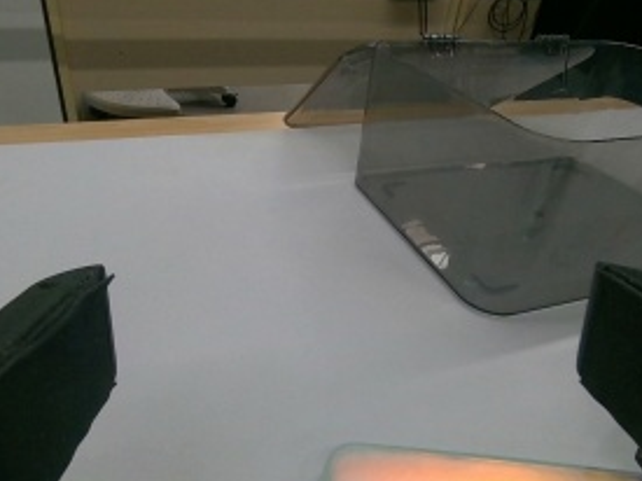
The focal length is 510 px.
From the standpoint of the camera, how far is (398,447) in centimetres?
19.2

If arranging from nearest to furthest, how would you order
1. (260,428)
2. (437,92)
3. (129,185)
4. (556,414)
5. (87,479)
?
1. (87,479)
2. (260,428)
3. (556,414)
4. (437,92)
5. (129,185)

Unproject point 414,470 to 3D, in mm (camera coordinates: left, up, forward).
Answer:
(-33, -83, 182)

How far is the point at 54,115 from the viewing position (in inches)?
51.26

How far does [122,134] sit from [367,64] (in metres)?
0.236

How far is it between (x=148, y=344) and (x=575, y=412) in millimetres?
190

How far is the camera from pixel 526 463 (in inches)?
7.47

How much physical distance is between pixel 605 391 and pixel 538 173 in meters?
0.154

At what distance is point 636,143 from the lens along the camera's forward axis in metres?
0.228

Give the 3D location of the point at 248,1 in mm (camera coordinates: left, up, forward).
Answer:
(196, 641, 1362)

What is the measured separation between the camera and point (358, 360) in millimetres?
232

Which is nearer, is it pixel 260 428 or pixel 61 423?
pixel 61 423

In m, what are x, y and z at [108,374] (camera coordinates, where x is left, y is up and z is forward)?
(0.036, -0.023, 0.084)

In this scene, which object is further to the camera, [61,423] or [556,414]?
[556,414]

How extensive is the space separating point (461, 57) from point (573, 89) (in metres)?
0.122

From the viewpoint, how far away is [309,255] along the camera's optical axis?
11.69 inches

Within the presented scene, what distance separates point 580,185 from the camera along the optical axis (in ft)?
0.761

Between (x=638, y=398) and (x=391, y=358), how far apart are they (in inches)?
6.25

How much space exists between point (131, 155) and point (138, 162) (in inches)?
0.55

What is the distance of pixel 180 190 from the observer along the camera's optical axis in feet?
1.134

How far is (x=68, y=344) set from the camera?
7.1 centimetres

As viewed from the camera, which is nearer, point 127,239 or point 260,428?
point 260,428

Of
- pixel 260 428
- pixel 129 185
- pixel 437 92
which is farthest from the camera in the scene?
pixel 129 185
